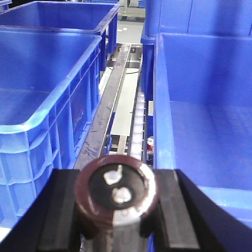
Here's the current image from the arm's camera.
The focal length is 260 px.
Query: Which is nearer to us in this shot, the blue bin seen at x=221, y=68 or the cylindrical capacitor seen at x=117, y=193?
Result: the cylindrical capacitor
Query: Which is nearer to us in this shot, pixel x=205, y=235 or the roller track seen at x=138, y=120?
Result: pixel x=205, y=235
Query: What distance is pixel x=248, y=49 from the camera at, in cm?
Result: 55.9 cm
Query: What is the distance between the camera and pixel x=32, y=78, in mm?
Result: 651 mm
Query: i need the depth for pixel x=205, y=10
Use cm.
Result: 54.4 cm
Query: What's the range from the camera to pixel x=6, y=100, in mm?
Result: 617 mm
